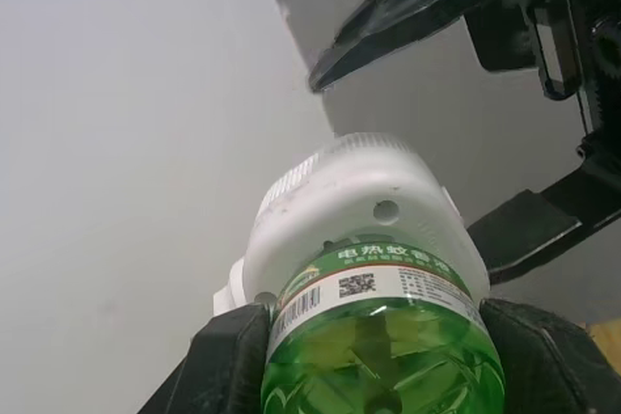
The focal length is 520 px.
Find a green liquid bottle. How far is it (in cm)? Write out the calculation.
Position in the image: (381, 393)
Edge pixels: (266, 367), (499, 367)
Apparent span = 499 - 266 = 233 px
Actual span: about 3.6 cm
Distance = focal length * actual span / apparent span = 520 * 3.6 / 233 = 8.0 cm
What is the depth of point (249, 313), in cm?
8.8
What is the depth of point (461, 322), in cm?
7.9
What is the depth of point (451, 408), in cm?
8.4
